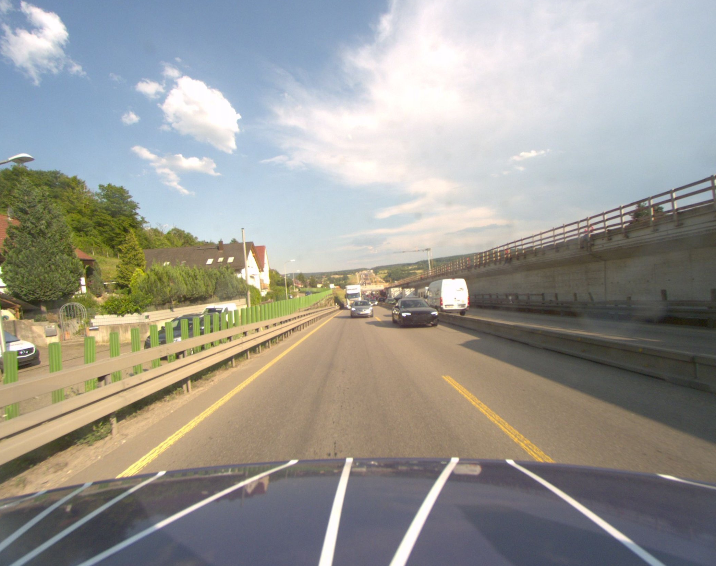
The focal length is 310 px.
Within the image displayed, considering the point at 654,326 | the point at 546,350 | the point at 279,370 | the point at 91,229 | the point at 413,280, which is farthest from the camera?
the point at 413,280

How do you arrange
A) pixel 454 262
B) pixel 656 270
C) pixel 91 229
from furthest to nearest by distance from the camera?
1. pixel 91 229
2. pixel 454 262
3. pixel 656 270

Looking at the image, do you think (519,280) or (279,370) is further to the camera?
(519,280)

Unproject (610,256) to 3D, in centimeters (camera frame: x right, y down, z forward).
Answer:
(1538, -153, 1961)

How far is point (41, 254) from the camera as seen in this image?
16.9 metres

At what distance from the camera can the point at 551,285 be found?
26061 millimetres

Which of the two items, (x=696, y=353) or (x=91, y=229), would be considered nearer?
(x=696, y=353)

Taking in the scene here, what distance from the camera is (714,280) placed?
14571mm

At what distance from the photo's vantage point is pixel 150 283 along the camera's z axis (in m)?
19.3

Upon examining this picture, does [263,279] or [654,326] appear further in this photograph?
[263,279]

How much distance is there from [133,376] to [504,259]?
3282 centimetres

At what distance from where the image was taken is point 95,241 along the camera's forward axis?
5540 cm

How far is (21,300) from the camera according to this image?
18.3 m

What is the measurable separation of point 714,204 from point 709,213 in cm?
53

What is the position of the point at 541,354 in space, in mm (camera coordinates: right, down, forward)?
(4879, 1924, 8358)

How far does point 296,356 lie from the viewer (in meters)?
8.94

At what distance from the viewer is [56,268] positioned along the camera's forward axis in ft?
56.2

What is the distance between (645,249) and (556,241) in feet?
20.9

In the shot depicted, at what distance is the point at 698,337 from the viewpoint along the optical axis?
10119mm

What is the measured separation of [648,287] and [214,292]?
3080cm

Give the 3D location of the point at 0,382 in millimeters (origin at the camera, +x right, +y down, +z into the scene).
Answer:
(-5520, 1540, 4576)

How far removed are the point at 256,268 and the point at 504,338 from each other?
49.4 metres

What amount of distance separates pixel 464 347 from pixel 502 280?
2761 cm
